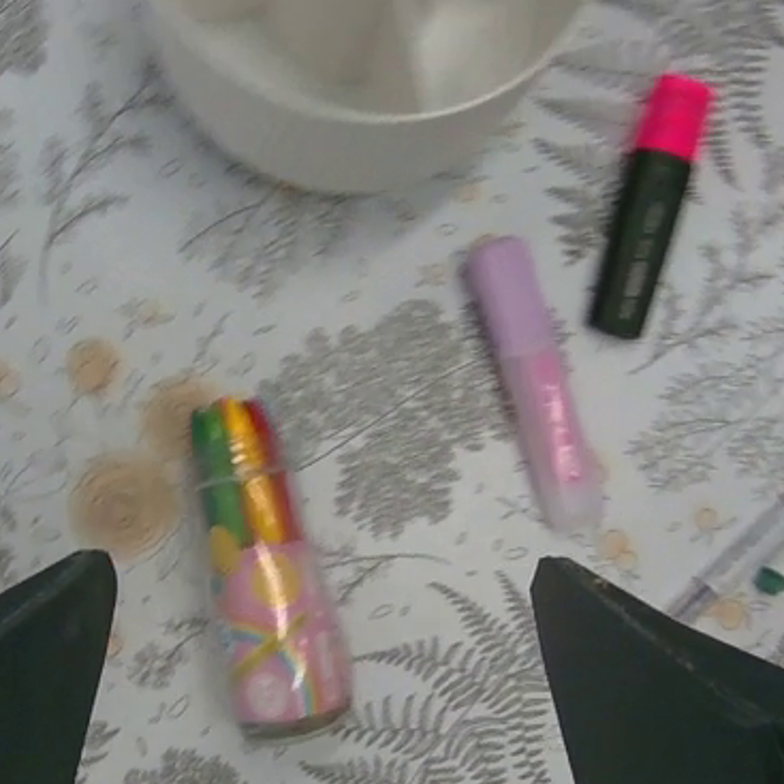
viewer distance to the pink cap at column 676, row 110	0.331 metres.
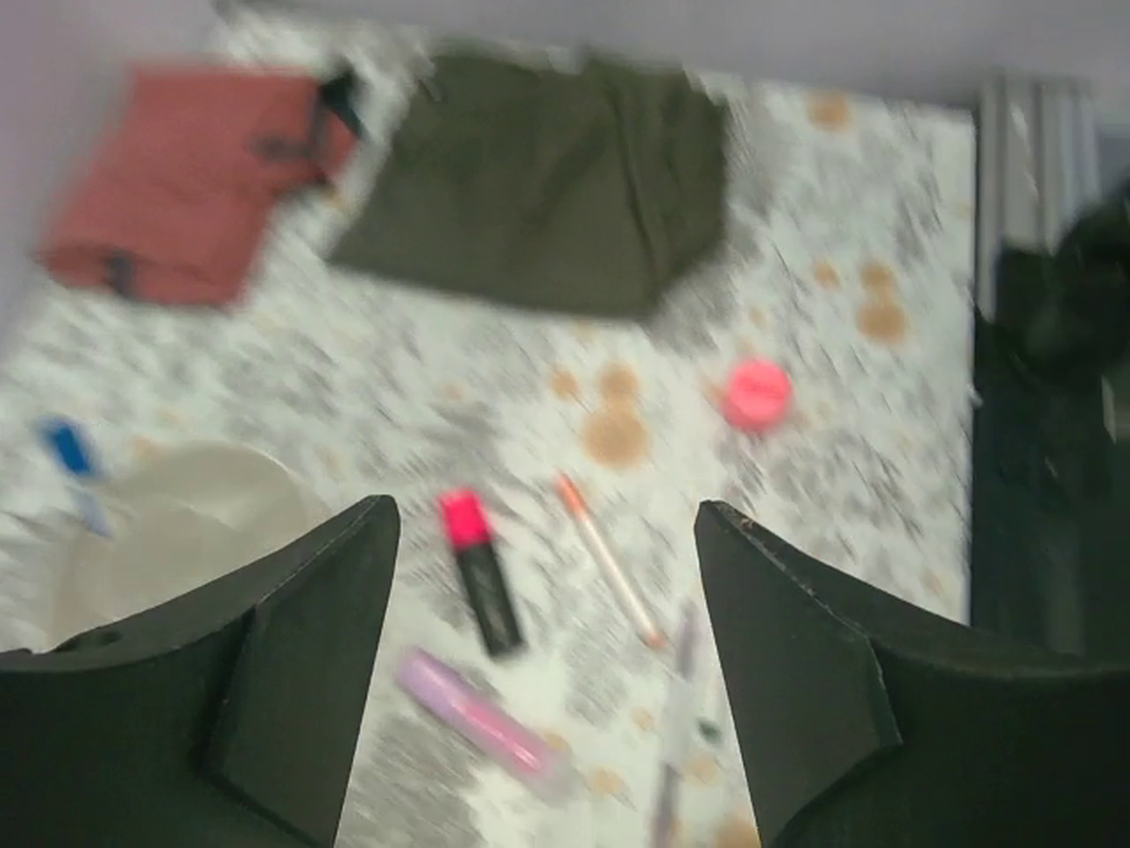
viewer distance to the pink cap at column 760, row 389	0.456 metres.
